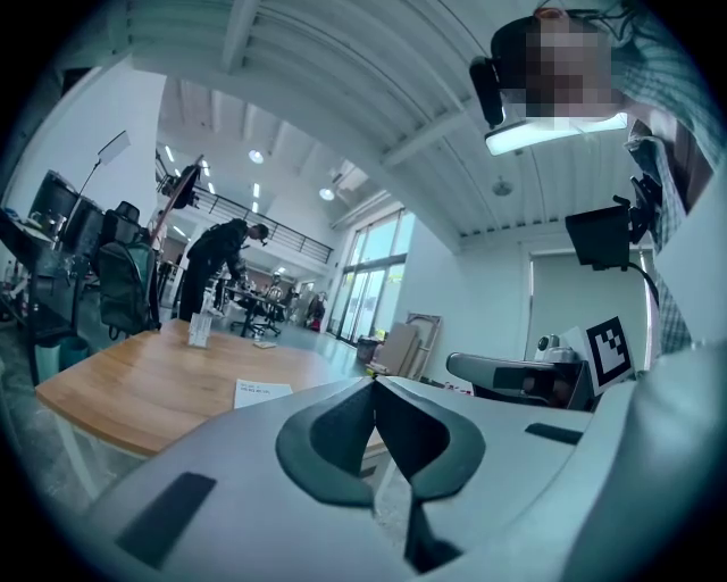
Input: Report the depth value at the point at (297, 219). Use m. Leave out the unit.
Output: 6.034
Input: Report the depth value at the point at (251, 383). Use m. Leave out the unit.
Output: 0.492
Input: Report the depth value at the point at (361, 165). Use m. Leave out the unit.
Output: 1.624
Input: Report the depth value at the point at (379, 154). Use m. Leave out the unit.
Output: 1.607
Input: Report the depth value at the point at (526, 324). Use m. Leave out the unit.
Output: 1.766
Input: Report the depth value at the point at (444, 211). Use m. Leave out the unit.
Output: 2.340
